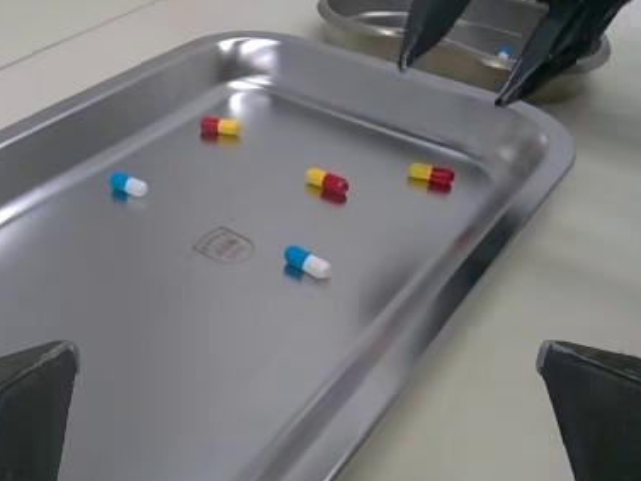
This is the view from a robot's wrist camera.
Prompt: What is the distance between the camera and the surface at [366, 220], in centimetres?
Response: Depth: 29.5 centimetres.

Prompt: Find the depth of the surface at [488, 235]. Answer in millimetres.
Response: Looks like 249 millimetres.

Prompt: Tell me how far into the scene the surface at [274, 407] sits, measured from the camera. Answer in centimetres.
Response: 20.8 centimetres.

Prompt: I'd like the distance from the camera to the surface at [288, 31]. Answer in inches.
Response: Looks like 18.1 inches.

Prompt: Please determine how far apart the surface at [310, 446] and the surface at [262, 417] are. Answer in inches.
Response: My estimate is 1.6 inches.

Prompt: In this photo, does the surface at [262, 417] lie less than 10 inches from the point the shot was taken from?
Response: yes

